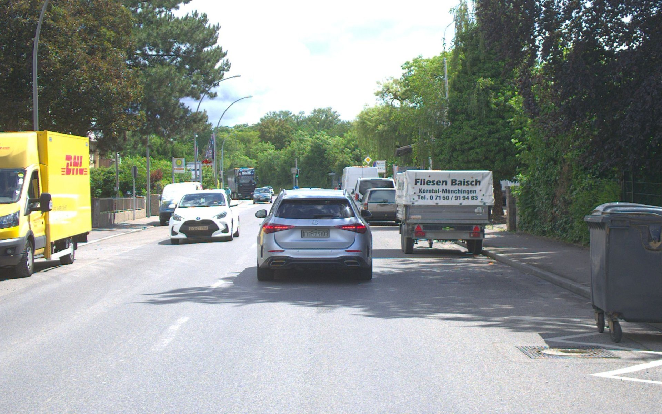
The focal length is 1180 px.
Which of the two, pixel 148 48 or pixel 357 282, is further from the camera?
pixel 148 48

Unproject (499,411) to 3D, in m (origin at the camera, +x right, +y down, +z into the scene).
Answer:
(1.16, 1.41, 8.03)

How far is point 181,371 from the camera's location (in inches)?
386

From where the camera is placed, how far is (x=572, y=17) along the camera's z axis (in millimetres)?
21634

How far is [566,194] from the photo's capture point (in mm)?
28044

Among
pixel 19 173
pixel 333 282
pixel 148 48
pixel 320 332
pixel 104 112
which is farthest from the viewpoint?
pixel 148 48

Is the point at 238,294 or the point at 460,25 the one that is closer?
the point at 238,294

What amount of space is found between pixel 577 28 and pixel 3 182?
12764 millimetres

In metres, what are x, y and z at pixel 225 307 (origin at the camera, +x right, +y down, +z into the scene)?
(-1.30, 1.31, 14.90)

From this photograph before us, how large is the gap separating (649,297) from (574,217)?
16462 millimetres

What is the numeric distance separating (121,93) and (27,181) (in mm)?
18890

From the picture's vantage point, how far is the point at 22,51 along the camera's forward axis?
40.1 m

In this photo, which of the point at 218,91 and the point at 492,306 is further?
the point at 218,91

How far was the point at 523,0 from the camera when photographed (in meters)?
18.8

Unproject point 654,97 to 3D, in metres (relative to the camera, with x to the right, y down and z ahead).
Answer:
(4.95, -1.59, 17.97)

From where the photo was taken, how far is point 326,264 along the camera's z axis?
1725 cm

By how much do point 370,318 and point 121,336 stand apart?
3020mm

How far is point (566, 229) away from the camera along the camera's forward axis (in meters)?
28.8

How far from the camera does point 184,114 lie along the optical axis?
2005 inches

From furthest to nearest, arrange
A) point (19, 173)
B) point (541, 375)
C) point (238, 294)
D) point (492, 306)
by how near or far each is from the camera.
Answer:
point (19, 173) → point (238, 294) → point (492, 306) → point (541, 375)

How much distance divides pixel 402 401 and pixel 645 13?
12259 mm

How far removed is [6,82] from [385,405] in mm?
34072

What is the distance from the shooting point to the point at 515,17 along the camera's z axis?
19.9 meters
